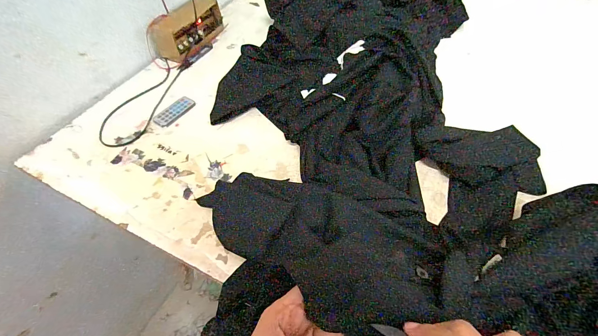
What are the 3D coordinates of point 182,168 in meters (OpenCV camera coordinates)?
(-0.204, 0.002, 0.495)

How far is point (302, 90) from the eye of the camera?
0.526 metres

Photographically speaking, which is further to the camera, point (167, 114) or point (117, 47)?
point (117, 47)

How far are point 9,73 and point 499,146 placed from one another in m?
0.814

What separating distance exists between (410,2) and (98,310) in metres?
1.256

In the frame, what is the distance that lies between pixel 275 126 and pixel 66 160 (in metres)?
0.386

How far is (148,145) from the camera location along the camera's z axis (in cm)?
52.7

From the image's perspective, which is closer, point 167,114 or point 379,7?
point 167,114

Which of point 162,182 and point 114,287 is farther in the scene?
point 114,287

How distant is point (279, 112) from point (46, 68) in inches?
17.43

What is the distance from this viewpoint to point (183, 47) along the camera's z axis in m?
0.674

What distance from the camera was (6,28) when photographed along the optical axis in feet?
1.490

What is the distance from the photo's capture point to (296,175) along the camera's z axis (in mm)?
472

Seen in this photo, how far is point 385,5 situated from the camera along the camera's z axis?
0.668m

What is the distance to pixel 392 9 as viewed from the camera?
64.9 cm

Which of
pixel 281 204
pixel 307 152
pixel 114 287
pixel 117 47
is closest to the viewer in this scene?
pixel 281 204

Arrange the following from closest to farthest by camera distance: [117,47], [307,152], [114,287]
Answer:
1. [307,152]
2. [117,47]
3. [114,287]

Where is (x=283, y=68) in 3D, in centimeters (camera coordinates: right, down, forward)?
(-3.1, -20.2, 57.4)

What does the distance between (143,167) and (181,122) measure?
0.118 m

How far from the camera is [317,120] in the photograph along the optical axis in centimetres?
48.9

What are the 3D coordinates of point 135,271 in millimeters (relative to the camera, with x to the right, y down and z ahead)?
(-569, 361, 986)

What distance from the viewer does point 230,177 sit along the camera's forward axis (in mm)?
474

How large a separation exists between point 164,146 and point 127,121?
0.383 feet
